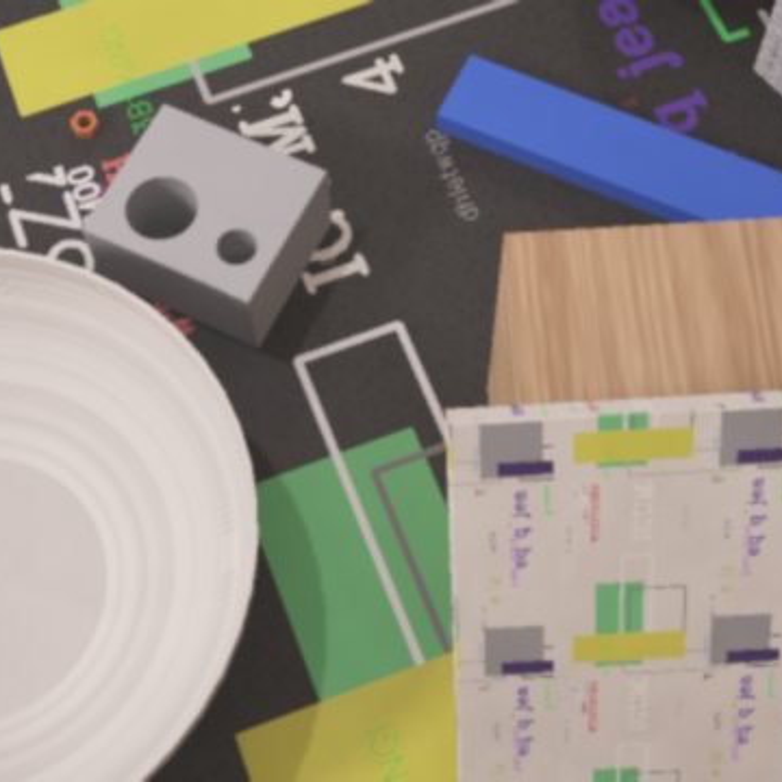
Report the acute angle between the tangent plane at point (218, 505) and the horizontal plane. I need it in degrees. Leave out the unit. 44
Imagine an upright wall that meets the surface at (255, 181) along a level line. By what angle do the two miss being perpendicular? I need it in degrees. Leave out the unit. 0
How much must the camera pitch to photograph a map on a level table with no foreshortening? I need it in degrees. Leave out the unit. 24
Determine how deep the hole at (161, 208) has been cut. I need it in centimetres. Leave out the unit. 3.6
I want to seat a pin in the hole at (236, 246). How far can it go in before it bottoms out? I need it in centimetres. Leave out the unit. 1.9
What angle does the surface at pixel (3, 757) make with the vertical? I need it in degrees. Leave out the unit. 67
